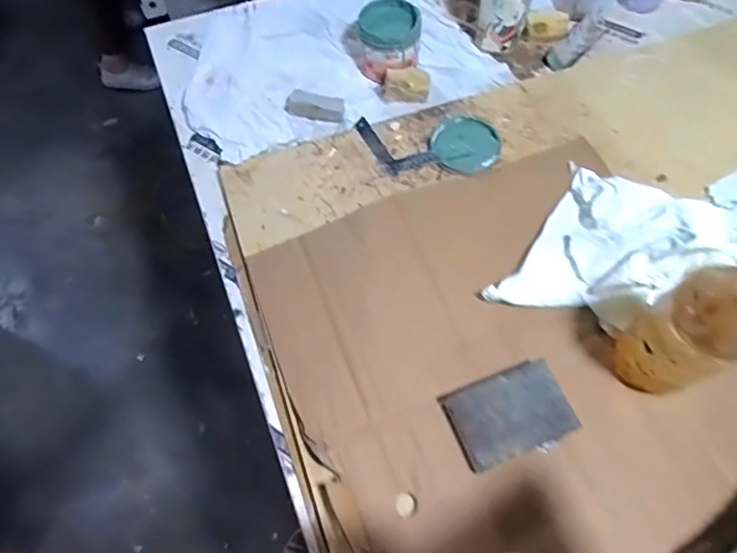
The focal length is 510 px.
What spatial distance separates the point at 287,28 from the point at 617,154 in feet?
1.56

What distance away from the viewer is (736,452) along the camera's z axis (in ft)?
1.45

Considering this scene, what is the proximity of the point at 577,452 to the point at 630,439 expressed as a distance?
0.05 metres

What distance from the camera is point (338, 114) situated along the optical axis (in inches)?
26.50

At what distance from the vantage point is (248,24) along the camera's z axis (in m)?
0.74

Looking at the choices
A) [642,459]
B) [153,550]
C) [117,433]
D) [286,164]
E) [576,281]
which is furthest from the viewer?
[117,433]

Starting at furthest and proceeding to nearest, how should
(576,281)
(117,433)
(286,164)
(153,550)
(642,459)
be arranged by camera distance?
(117,433) > (153,550) > (286,164) > (576,281) > (642,459)

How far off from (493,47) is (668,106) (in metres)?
0.24

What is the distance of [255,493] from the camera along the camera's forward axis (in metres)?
1.25

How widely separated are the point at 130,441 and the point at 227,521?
1.131ft

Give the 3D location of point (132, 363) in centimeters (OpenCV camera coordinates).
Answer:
(-65.5, 24.2, 141.9)

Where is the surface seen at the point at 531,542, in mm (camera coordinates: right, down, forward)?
(137, 223, 429)

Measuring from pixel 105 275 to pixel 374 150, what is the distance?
1.20 metres

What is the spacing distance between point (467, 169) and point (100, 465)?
1237mm

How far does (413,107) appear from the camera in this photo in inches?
26.61

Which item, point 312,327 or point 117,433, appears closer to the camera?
point 312,327

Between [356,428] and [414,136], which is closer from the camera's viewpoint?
[356,428]

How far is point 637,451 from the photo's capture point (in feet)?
1.47

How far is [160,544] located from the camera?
1.21 metres

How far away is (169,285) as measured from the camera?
1491 mm

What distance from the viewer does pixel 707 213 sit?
1.709 ft

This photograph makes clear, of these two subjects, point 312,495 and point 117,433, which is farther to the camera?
point 117,433

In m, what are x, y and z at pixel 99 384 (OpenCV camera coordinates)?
(-0.738, 0.296, 1.401)
